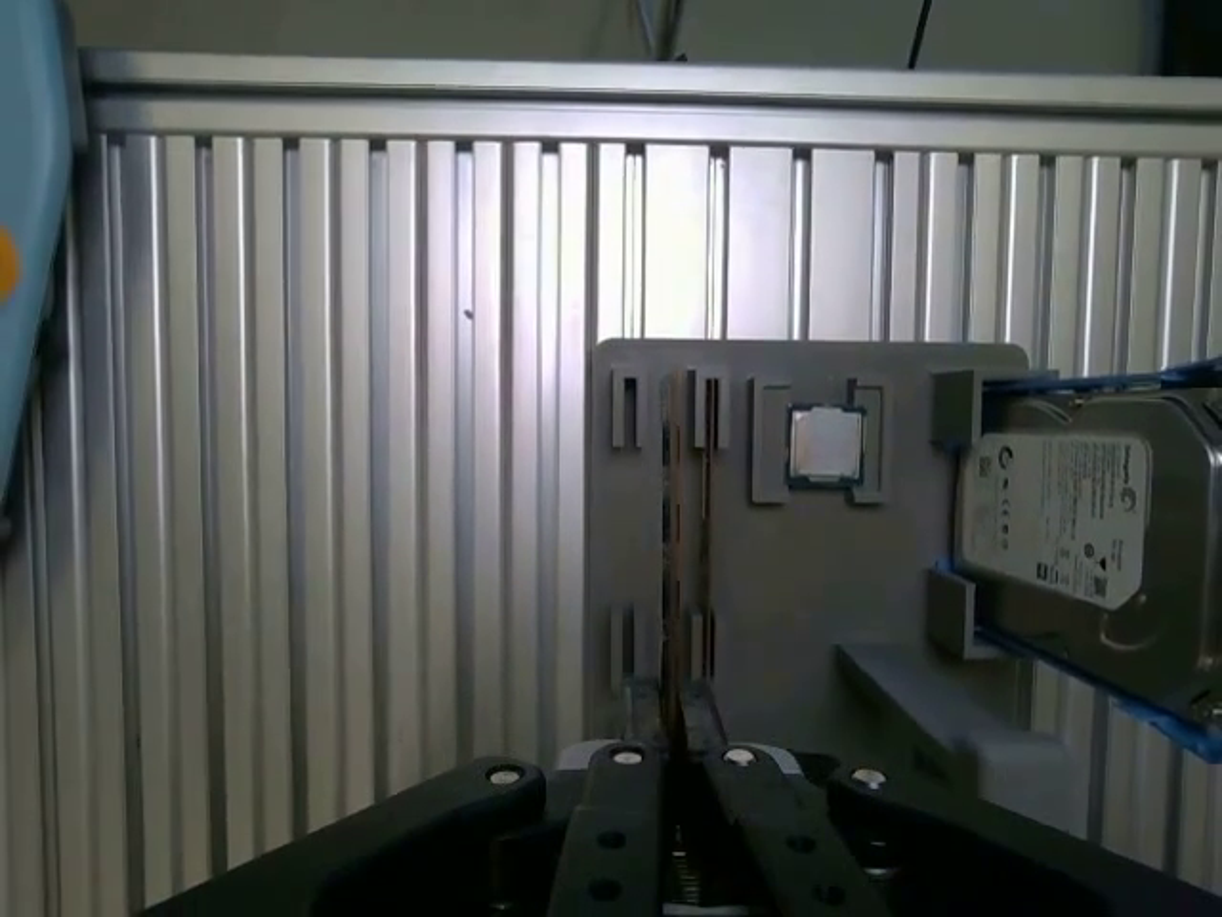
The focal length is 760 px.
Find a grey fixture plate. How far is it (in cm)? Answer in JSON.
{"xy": [800, 591], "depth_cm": 35.6}
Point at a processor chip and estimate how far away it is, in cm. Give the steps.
Location: (827, 444)
Edges: (822, 484), (827, 408)
Size in pixels = sqrt((827 - 822)**2 + (484 - 408)**2) = 76 px
True size ~ 3.4 cm
Distance = focal length * true size / size in pixels = 760 * 3.4 / 76 = 34.0 cm
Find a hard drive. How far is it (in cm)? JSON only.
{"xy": [1077, 518], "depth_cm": 26.8}
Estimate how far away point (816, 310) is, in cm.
35.5
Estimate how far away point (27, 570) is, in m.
0.351
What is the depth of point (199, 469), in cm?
35.1
